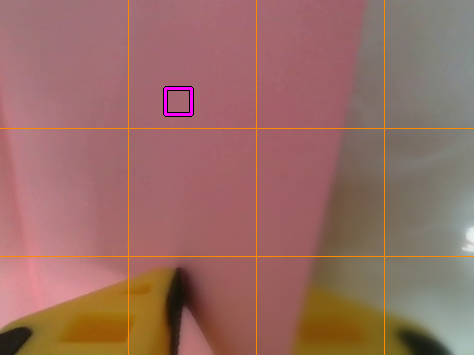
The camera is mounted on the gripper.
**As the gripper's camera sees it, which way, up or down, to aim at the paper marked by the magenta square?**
Up

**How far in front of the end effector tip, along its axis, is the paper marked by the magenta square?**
Approximately 10mm

